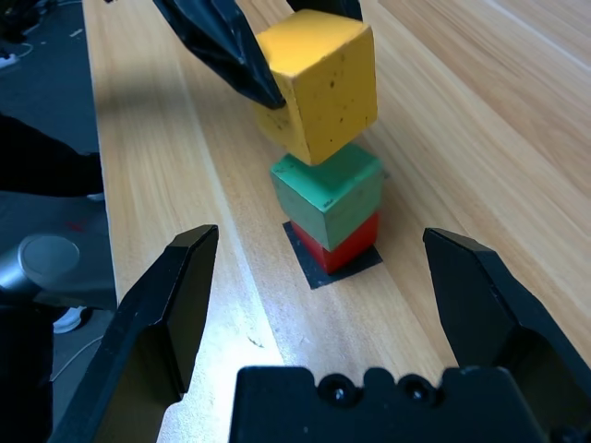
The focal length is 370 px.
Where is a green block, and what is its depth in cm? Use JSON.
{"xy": [328, 192], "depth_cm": 16.9}
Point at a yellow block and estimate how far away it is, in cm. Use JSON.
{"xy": [320, 80], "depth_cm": 13.2}
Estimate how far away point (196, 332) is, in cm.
10.2
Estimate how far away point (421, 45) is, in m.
0.33
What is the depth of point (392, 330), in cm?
20.6
